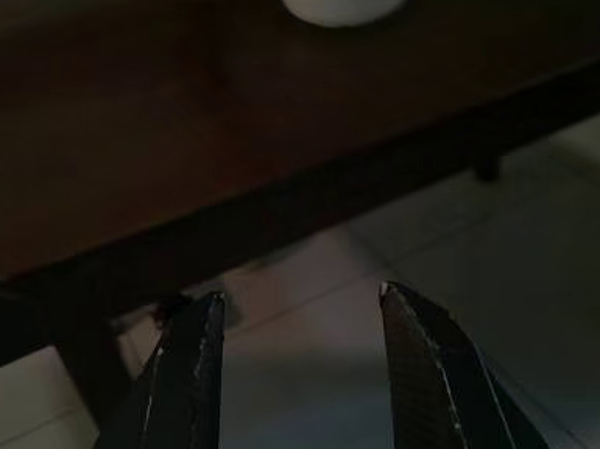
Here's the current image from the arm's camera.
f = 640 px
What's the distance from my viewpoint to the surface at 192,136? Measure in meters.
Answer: roughly 0.442 m
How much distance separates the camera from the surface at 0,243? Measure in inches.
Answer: roughly 14.8 in
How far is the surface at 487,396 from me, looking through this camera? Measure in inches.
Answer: roughly 3.1 in
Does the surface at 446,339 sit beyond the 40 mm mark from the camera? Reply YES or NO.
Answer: YES
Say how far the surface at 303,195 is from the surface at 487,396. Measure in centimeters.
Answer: roughly 32.5 cm
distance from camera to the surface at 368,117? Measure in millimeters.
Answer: roughly 433 mm
